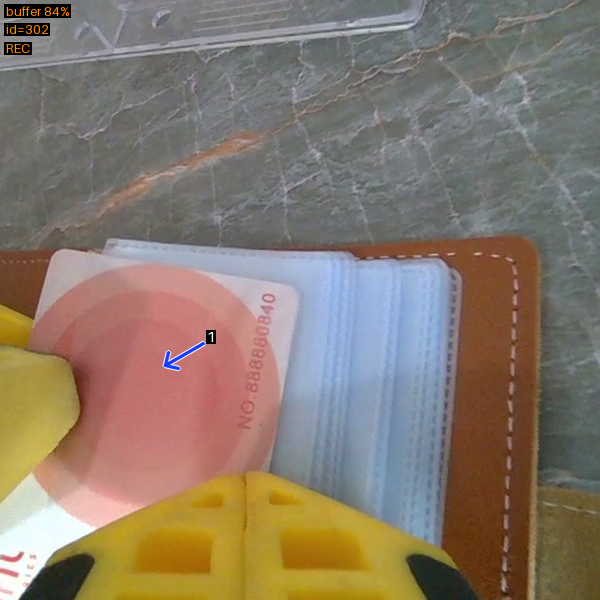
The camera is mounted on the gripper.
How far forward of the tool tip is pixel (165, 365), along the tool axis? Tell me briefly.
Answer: Estimated 0.021 metres.
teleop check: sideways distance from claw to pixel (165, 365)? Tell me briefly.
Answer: Looks like 0.018 metres left.
